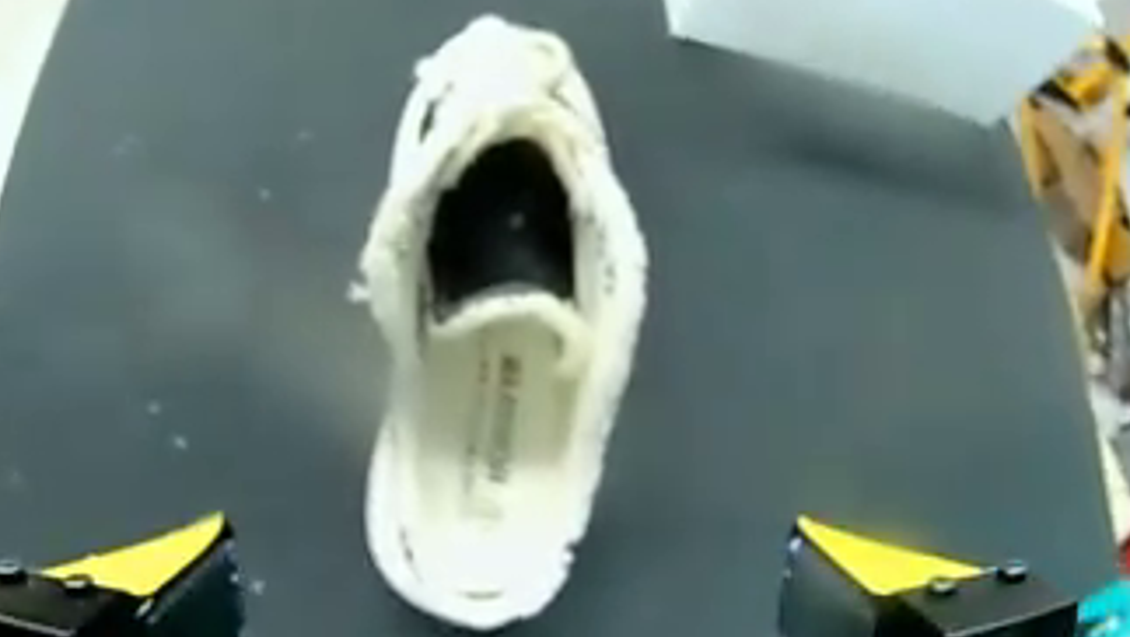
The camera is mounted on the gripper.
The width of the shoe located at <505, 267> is 9.5 centimeters.
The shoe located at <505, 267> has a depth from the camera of 25.9 centimeters.
